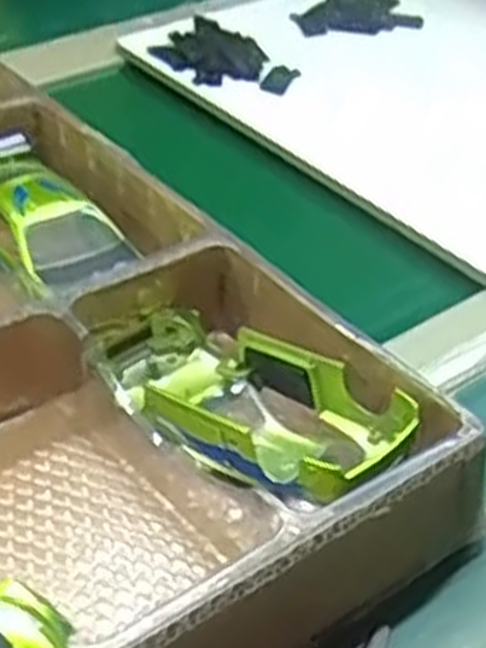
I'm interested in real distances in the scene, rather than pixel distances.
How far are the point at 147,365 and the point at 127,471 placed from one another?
0.049 m

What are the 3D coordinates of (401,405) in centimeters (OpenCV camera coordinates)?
(5.6, 2.9, 36.5)

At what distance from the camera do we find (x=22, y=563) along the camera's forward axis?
361 mm

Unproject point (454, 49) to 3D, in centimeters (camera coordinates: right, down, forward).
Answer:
(15.8, -20.2, 80.2)

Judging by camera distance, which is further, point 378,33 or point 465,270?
point 378,33

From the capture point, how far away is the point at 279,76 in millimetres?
644

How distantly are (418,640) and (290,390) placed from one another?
0.111 m

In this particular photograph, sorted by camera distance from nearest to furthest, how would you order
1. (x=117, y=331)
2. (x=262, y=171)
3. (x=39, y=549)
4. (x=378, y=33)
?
(x=39, y=549), (x=117, y=331), (x=262, y=171), (x=378, y=33)

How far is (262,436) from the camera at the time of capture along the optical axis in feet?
1.332

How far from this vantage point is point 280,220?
0.584m

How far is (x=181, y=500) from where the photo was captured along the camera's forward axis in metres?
0.381

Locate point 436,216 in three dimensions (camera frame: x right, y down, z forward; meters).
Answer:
(0.169, -0.092, 0.916)

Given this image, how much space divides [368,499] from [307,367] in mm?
79

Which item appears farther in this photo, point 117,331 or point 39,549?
point 117,331

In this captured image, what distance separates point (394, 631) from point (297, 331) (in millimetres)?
127

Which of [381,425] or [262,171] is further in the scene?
[262,171]

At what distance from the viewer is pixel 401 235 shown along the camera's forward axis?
53.4 cm

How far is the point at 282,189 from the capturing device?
58.4 cm

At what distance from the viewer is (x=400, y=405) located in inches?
14.36

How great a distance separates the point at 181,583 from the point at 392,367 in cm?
10.9

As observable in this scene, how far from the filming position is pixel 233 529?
366 millimetres

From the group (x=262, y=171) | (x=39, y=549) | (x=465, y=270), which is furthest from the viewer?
(x=262, y=171)

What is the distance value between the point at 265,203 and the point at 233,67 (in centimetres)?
10.2
